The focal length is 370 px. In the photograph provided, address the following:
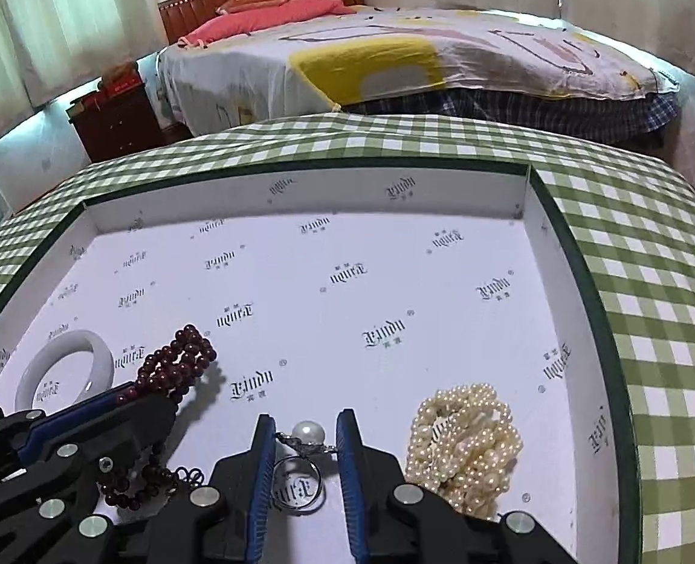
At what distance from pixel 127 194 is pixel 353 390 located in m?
0.226

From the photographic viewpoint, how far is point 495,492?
93mm

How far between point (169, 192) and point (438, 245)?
7.20 inches

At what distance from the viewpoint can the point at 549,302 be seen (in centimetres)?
15.7

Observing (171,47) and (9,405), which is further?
(171,47)

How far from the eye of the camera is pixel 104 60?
61.96 inches

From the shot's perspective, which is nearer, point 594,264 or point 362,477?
point 362,477

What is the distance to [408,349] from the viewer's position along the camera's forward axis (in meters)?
0.149

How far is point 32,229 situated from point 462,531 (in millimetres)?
505

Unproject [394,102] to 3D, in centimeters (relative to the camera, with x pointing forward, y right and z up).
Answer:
(47.2, 7.1, 25.2)

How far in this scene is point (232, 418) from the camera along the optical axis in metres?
0.133

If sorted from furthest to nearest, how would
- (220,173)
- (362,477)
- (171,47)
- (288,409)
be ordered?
(171,47) → (220,173) → (288,409) → (362,477)

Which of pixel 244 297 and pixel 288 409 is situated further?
pixel 244 297

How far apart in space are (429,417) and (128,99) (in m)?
2.178

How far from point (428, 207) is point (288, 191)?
8.6 cm

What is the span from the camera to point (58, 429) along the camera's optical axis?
0.090 metres

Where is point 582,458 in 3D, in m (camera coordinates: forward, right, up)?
(0.100, 0.086, -0.057)

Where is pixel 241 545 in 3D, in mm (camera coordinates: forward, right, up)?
(59, -20, -53)

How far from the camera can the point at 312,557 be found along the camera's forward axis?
0.093 m

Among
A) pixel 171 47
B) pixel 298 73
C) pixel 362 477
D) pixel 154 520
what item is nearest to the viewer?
pixel 154 520

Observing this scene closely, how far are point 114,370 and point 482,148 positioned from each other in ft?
0.964

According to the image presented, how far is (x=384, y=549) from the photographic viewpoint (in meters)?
0.060

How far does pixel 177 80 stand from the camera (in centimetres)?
122.8
